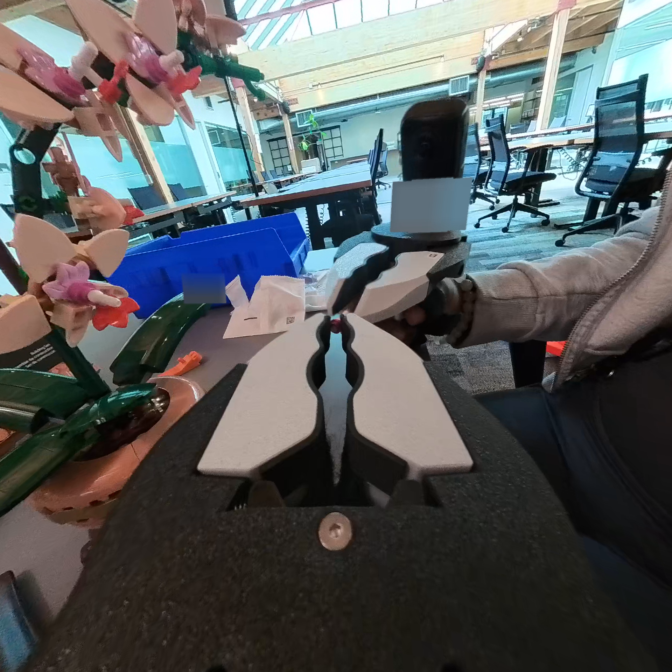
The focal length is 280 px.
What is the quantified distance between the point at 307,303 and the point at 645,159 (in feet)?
10.698

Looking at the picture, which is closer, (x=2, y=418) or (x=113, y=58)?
(x=113, y=58)

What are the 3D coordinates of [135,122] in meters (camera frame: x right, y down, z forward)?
(-2.577, -2.738, 3.619)

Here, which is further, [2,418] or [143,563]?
[2,418]

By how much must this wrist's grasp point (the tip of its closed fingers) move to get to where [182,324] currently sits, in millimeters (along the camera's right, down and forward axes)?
(-93, 2, 26)

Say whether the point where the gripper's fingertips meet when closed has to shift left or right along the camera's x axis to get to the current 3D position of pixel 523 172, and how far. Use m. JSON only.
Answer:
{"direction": "right", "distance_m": 1.852}

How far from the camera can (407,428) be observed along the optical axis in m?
0.072

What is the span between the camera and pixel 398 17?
473.0 cm

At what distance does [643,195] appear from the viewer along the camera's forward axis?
189.3 centimetres

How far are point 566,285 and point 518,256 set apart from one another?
2446mm

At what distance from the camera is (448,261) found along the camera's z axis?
18.0 centimetres

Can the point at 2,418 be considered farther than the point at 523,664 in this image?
Yes

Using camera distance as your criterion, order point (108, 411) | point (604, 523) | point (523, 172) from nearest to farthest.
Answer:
point (108, 411), point (604, 523), point (523, 172)

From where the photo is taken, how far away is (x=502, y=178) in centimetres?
276.0

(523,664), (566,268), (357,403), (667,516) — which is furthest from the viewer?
(566,268)

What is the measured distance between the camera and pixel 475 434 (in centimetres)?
7.1

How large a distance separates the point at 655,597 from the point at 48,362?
0.498 metres

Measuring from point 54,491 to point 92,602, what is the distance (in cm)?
11.0

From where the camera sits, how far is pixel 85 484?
4.62 inches

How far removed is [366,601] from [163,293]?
0.496 m

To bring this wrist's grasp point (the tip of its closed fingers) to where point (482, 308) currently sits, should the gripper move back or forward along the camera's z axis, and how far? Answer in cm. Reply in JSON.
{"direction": "forward", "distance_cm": 13.2}

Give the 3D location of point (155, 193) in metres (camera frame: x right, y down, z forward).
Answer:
(-2.218, -1.757, 3.466)

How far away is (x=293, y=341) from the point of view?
106 millimetres

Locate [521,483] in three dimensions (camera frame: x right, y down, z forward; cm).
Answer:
(4.0, 3.1, 6.0)

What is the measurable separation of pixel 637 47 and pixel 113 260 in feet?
25.042

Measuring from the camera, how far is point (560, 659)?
0.037m

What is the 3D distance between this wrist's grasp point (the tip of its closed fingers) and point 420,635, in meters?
0.117
